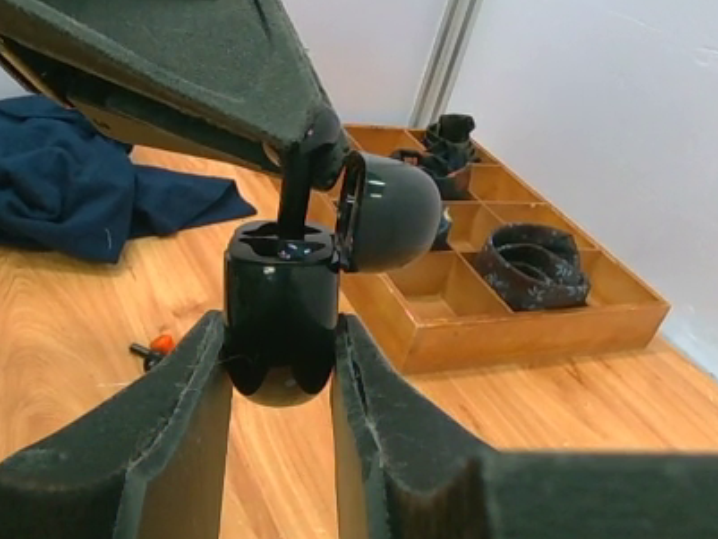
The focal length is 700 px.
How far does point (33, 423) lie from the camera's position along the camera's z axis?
395 mm

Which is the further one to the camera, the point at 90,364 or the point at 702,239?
the point at 702,239

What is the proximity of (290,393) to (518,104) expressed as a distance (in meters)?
0.78

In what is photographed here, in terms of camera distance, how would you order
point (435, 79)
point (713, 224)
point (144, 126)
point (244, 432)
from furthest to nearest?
point (435, 79) → point (713, 224) → point (244, 432) → point (144, 126)

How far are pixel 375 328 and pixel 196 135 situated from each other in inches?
15.82

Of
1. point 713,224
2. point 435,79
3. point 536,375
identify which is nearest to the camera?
point 536,375

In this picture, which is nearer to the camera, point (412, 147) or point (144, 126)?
point (144, 126)

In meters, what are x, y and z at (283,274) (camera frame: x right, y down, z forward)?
(-0.013, 0.001, 0.115)

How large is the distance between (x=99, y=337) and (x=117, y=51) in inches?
14.56

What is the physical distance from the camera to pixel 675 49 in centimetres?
66.4

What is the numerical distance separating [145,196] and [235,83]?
47.1cm

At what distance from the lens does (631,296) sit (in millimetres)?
641

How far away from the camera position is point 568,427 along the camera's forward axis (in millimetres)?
524

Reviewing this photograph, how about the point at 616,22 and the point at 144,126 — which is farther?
the point at 616,22

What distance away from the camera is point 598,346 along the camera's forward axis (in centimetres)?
60.8

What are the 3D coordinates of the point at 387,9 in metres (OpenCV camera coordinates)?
(0.035, -0.323, 0.855)

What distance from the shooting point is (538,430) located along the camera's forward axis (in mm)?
512

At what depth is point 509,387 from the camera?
54.4 centimetres

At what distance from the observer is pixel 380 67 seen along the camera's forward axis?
898 mm

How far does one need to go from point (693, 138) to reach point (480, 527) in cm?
70.3

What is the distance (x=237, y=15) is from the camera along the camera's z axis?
137 millimetres

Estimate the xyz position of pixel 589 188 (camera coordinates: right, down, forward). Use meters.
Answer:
(0.248, -0.087, 0.764)

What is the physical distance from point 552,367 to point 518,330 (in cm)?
5.8
